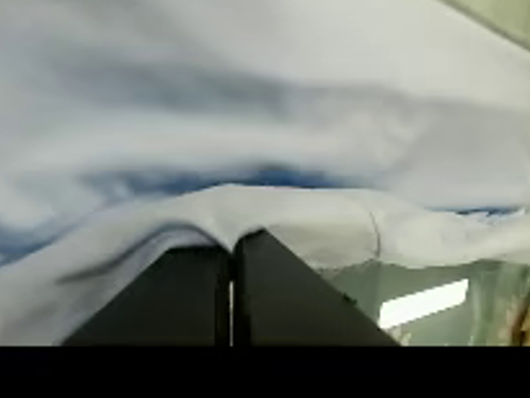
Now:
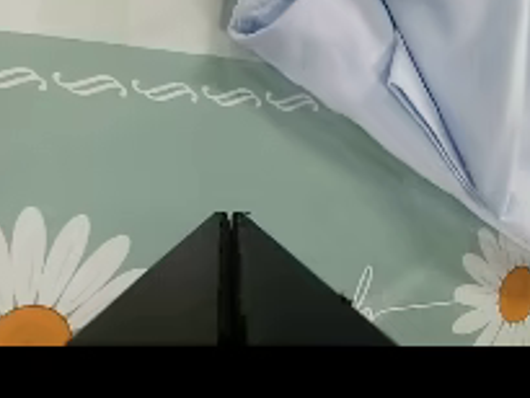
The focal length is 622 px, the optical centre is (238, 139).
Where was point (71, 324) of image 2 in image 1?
out of view
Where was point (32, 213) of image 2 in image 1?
out of view
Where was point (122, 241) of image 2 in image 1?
out of view
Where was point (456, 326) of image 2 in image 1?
out of view
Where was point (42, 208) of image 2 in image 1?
out of view
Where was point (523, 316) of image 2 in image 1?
out of view
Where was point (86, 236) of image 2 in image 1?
out of view
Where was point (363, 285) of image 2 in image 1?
out of view
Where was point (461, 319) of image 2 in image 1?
out of view
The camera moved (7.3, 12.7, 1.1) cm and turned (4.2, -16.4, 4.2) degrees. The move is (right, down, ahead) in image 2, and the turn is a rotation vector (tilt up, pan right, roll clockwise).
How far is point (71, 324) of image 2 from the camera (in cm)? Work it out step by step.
In image 1: out of view, so can't triangulate
Estimated depth ≈ 26.8 cm
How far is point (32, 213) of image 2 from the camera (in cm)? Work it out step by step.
In image 1: out of view, so can't triangulate
Estimated depth ≈ 25.8 cm
